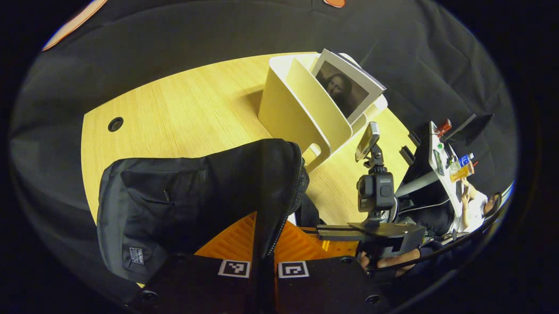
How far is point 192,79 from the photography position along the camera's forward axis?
0.451m

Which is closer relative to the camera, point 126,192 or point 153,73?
point 126,192

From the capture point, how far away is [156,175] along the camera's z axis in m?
0.248

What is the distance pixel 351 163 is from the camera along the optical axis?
17.67 inches

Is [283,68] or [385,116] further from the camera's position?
[385,116]

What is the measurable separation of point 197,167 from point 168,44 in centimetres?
42.7

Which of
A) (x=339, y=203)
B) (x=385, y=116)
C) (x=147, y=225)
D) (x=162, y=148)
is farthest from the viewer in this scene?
(x=385, y=116)

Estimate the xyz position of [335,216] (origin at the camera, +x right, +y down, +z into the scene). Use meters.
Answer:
(0.137, 0.162, 0.367)

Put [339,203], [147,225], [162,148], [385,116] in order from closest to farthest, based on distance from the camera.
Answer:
1. [147,225]
2. [162,148]
3. [339,203]
4. [385,116]

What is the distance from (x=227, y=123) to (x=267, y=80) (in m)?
0.162

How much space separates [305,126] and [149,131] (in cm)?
38.2

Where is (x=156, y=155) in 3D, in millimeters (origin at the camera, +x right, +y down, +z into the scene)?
(-285, -1, 319)

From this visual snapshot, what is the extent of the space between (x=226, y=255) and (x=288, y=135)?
0.314m

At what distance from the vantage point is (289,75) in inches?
14.44

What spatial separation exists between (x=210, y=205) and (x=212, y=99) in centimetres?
33.9

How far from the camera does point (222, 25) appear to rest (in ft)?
1.117

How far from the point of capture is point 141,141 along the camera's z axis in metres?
0.319

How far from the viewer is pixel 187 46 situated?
0.356 meters

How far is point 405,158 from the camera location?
51.9cm

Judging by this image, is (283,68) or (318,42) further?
(318,42)

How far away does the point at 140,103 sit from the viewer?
36.2 cm

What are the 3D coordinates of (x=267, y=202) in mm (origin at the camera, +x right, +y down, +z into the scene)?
(-9, 41, 131)

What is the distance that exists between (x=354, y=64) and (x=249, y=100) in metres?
0.312
